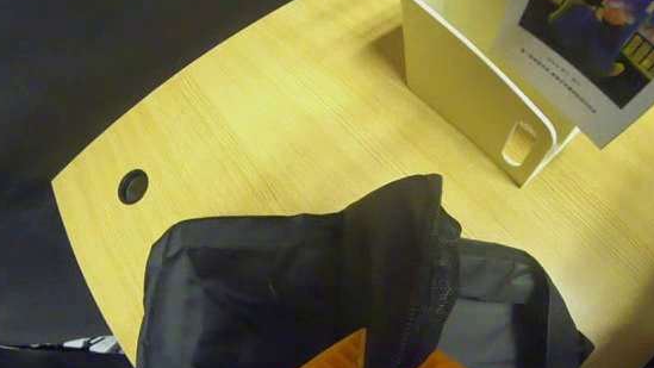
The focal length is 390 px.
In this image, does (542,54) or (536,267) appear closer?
(542,54)

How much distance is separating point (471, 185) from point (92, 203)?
1.799 ft

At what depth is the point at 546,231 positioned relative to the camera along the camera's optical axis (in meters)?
0.378

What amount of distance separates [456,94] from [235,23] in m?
0.381

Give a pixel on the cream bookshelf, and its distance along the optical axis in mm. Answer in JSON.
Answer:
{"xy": [461, 56], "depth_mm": 329}

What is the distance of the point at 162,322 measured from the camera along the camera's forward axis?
0.322 m

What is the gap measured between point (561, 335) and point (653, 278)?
0.178 meters

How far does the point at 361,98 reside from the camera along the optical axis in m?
0.493

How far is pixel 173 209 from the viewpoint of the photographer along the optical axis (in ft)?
1.578

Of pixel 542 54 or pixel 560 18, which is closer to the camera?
pixel 560 18

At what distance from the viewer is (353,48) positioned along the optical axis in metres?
0.530

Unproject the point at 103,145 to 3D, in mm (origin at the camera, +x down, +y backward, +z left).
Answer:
(-72, -556, 376)

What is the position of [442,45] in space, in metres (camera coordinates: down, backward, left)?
(-0.157, -0.342, -0.111)

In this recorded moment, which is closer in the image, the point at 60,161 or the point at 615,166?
the point at 615,166

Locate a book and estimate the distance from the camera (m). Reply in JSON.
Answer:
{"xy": [622, 20], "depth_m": 0.176}

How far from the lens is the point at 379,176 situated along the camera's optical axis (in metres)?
0.443

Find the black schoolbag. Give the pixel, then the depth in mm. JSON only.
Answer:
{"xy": [278, 300], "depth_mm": 345}

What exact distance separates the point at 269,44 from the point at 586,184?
1.671 ft

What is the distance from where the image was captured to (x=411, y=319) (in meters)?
0.125

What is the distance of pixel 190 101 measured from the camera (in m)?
0.547

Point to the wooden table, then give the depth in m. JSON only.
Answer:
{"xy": [278, 98], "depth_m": 0.517}
